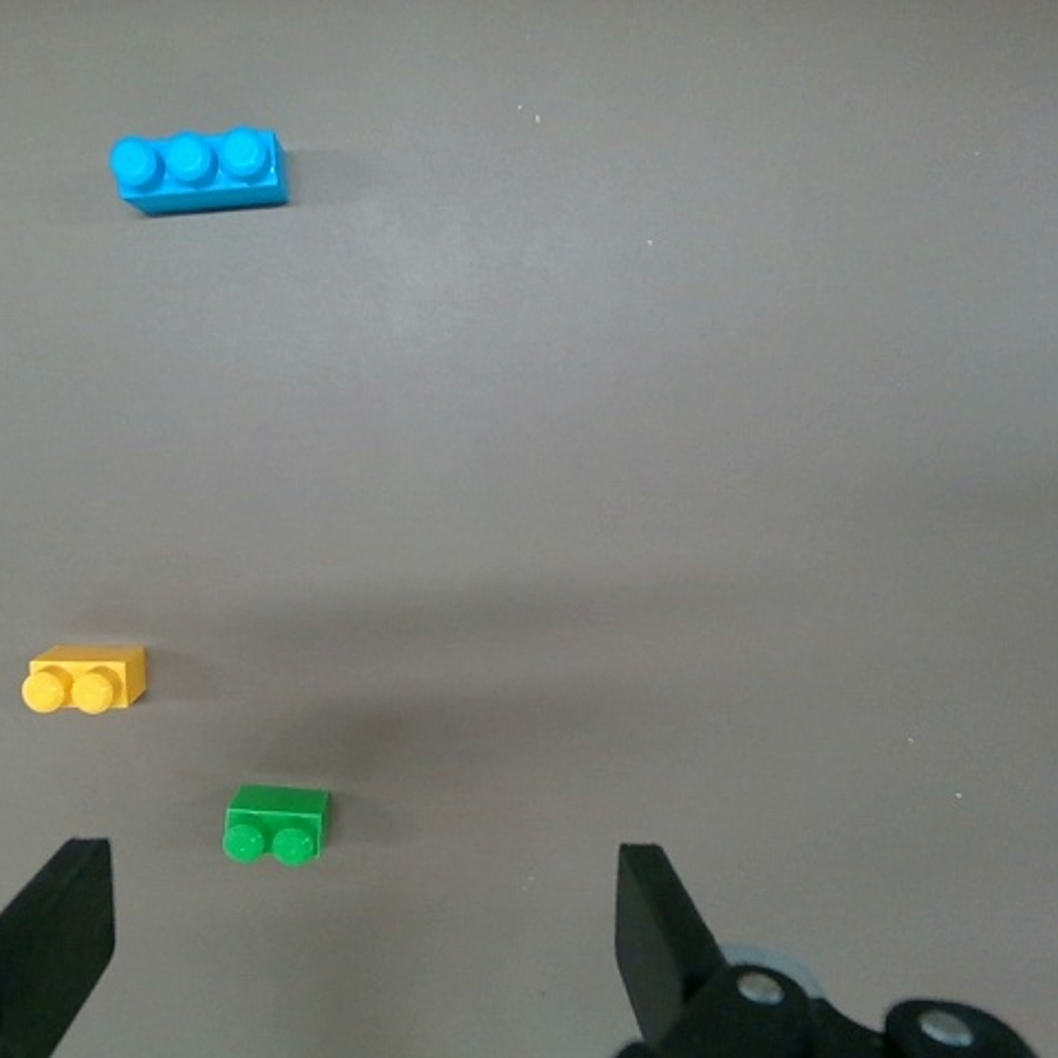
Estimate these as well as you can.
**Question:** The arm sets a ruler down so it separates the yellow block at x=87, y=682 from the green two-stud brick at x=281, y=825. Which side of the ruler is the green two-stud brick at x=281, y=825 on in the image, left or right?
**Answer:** Right

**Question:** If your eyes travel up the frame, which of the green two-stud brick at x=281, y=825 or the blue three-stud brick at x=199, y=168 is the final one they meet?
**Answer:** The blue three-stud brick

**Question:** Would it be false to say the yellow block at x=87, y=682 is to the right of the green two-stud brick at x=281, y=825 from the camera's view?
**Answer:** Yes

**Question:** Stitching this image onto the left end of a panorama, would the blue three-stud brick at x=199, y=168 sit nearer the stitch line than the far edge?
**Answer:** No

